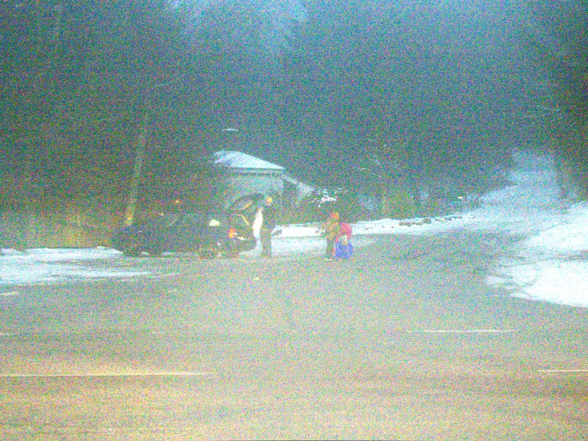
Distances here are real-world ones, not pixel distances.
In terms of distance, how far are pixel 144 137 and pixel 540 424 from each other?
34.9 metres

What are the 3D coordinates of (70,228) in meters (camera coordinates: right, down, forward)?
(-7.84, 0.29, 44.18)

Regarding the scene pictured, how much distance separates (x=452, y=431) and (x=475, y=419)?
1.60 feet

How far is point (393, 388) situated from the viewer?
1030cm

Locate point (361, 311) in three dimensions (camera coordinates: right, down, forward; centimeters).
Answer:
(99, 133, 1840)

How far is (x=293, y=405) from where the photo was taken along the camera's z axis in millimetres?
9523

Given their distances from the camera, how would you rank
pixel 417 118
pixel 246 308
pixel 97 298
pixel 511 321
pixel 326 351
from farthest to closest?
pixel 417 118
pixel 97 298
pixel 246 308
pixel 511 321
pixel 326 351

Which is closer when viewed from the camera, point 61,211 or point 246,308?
point 246,308

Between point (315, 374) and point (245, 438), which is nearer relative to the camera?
point (245, 438)

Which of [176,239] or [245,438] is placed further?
[176,239]

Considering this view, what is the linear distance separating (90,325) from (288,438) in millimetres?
8016

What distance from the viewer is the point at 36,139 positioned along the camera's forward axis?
125ft

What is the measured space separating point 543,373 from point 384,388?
5.69 feet

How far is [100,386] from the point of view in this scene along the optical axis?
1039cm

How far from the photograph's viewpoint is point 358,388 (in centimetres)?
1039

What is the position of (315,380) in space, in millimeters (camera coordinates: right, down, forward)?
(184, 1353, 10742)

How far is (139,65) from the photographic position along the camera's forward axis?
45.6 meters

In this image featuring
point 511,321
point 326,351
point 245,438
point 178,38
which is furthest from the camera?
point 178,38

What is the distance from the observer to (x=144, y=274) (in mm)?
28547

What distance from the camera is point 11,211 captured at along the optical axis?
3608cm

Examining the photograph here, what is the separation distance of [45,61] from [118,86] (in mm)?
2949

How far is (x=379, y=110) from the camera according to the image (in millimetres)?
66765

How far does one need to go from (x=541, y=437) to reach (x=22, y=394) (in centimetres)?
417
